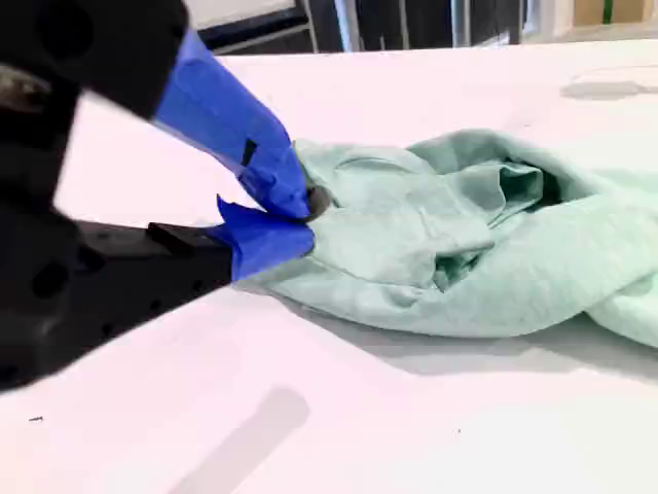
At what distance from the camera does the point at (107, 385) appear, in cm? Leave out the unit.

15.0

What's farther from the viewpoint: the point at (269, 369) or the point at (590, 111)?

point at (590, 111)

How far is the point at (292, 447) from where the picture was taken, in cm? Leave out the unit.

11.8

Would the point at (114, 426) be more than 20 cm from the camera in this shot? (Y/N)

N.

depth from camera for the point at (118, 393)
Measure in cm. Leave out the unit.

14.6

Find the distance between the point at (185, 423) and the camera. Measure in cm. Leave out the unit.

13.1

